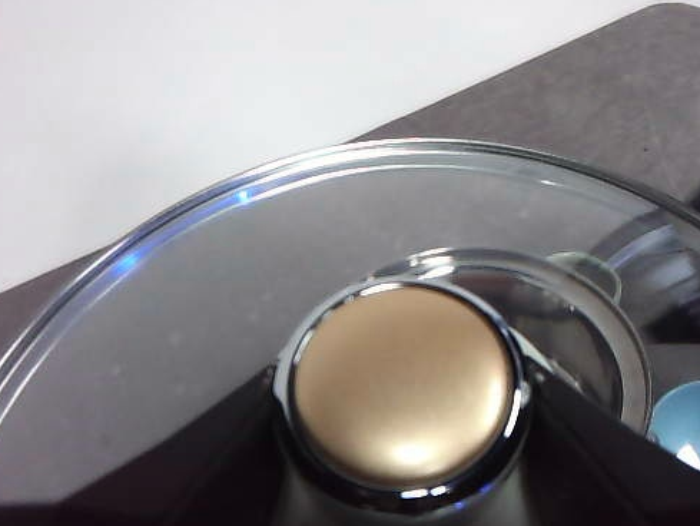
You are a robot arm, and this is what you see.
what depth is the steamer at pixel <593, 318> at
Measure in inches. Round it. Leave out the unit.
8
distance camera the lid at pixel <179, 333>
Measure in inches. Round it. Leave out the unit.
7
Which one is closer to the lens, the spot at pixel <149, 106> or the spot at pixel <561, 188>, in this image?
spot at pixel <561, 188>
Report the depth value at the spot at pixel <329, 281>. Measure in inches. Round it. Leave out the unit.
8
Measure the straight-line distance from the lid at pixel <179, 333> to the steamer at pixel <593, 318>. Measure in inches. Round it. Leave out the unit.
5
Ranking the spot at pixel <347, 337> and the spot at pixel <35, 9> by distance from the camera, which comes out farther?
spot at pixel <35, 9>
